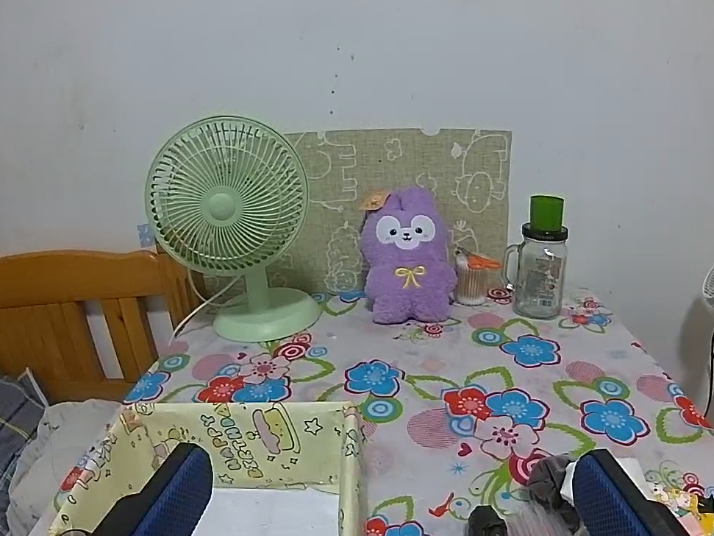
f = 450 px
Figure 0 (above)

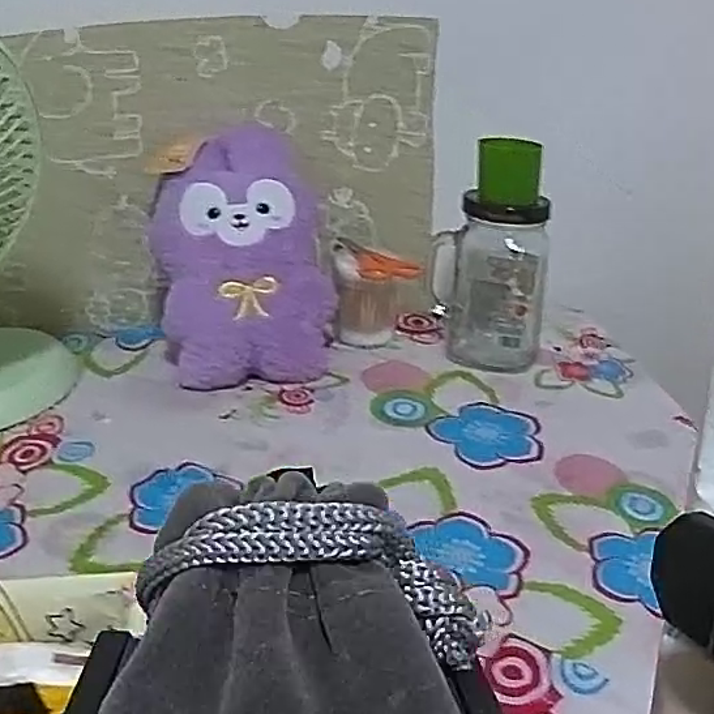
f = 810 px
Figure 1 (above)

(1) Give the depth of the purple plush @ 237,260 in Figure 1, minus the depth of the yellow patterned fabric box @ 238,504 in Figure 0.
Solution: 261 mm
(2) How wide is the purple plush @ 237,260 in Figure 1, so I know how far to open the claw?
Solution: 130 mm
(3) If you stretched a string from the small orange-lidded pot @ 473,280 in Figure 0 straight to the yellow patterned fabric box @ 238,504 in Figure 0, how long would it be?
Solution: 510 mm
